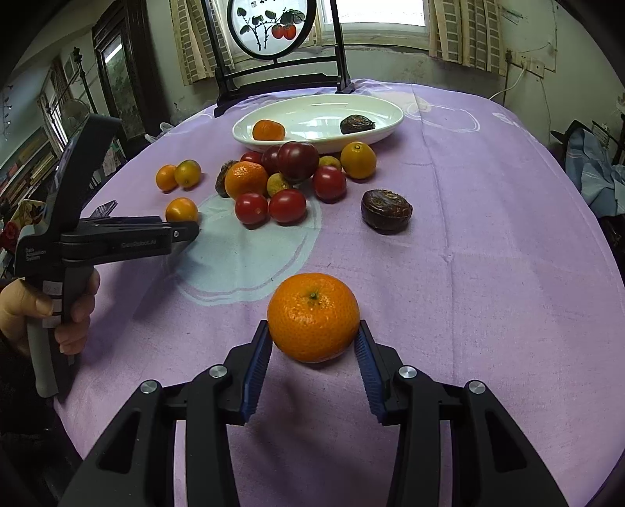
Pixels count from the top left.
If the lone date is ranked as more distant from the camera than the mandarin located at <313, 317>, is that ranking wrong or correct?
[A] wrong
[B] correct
B
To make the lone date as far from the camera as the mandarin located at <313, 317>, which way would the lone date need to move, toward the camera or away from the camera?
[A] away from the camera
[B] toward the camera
B
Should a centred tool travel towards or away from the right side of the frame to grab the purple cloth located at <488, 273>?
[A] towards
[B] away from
A
